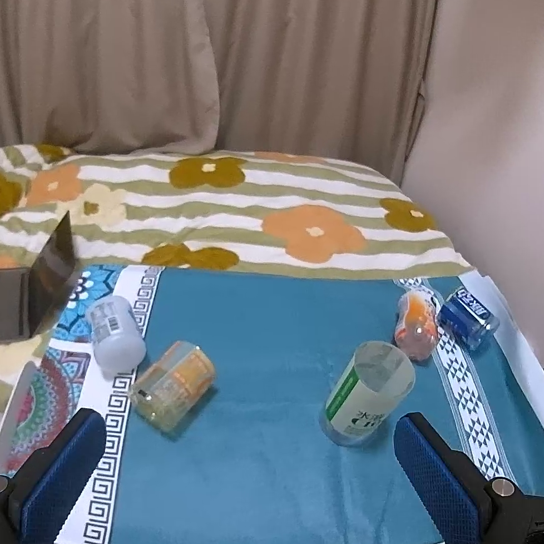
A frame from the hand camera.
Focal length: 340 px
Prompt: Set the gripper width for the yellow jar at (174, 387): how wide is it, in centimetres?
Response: 5.9 centimetres.

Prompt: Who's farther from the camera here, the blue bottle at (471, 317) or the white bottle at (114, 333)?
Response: The blue bottle.

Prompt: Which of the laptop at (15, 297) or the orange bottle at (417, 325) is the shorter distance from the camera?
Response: The orange bottle.

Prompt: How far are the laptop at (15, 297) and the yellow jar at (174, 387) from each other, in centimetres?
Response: 64.4 centimetres.

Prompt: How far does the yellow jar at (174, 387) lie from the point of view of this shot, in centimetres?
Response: 31.6 centimetres.

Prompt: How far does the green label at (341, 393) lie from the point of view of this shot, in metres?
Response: 0.309 metres.

